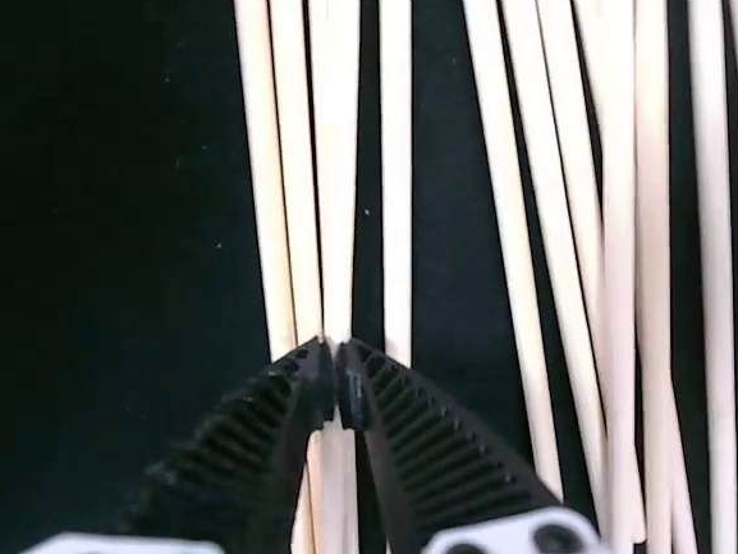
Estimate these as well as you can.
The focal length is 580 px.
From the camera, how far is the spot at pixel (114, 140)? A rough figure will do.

5 in

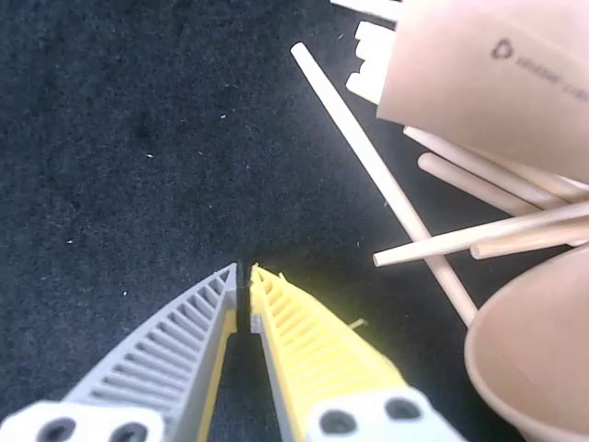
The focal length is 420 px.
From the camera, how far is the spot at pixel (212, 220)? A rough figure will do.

5 in

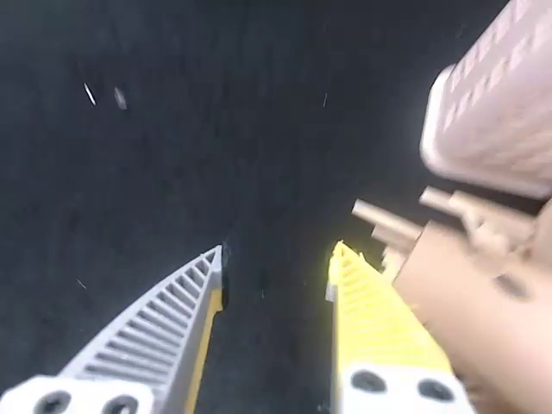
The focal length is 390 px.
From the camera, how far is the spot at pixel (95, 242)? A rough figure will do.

9 in

